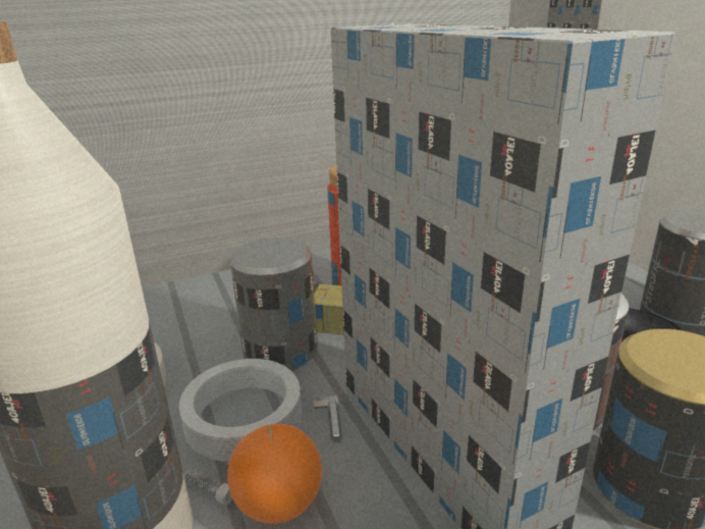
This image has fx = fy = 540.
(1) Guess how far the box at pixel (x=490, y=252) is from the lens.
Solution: 262 millimeters
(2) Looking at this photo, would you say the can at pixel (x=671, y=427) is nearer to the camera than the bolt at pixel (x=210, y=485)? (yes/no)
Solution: yes
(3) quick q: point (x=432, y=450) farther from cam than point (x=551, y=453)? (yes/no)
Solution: yes
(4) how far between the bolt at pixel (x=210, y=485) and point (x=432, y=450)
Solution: 157 millimeters
